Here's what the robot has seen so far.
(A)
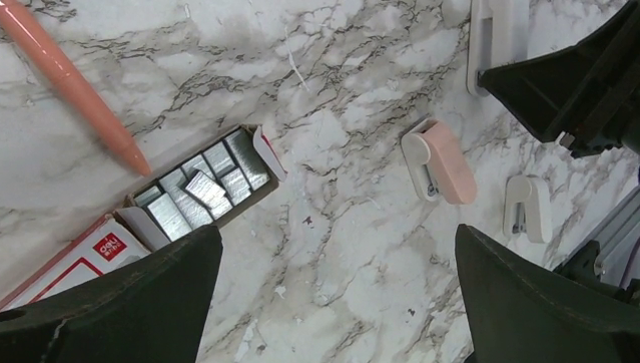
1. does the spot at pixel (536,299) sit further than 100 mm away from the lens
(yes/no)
no
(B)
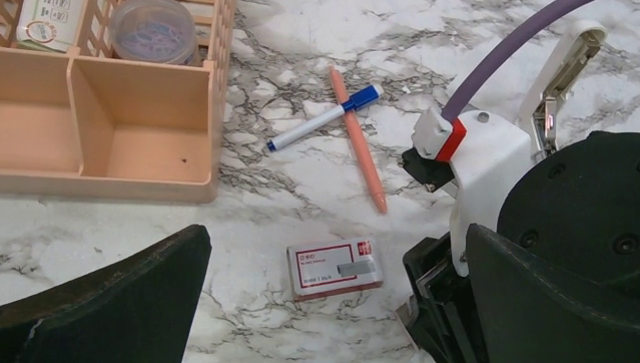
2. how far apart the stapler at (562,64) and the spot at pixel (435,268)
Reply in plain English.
Straight line: 228 mm.
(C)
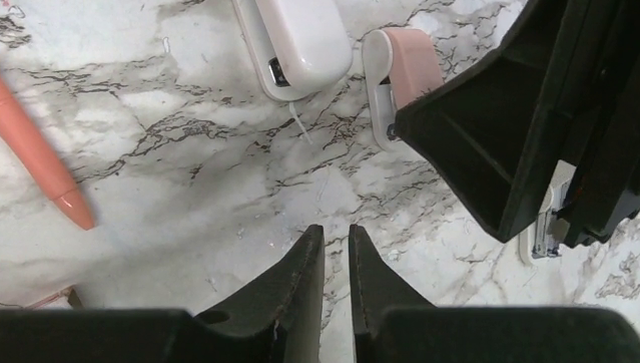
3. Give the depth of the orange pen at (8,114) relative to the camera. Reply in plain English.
Depth: 165 mm.
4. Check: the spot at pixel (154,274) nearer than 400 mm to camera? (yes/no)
yes
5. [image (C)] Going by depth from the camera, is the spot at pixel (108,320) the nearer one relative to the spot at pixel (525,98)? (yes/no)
yes
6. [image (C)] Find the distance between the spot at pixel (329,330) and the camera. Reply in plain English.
Roughly 236 mm from the viewpoint.
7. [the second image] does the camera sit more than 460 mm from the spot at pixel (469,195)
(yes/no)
no
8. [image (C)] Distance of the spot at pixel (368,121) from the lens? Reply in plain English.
Close to 241 mm.
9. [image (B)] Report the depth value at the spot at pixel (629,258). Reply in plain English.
I'd estimate 101 mm.
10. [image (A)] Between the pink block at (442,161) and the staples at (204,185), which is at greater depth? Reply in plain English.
The pink block is more distant.
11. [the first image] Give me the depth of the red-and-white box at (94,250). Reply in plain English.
It's 197 mm away.
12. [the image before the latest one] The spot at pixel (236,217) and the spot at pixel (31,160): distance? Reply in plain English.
Looks like 144 mm.
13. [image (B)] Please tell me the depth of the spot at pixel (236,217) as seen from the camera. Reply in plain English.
Estimated at 344 mm.
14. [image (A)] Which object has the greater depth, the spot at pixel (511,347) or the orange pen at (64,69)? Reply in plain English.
The farther one is the orange pen at (64,69).
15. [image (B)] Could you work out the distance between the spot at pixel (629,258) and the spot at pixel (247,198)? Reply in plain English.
Straight line: 283 mm.
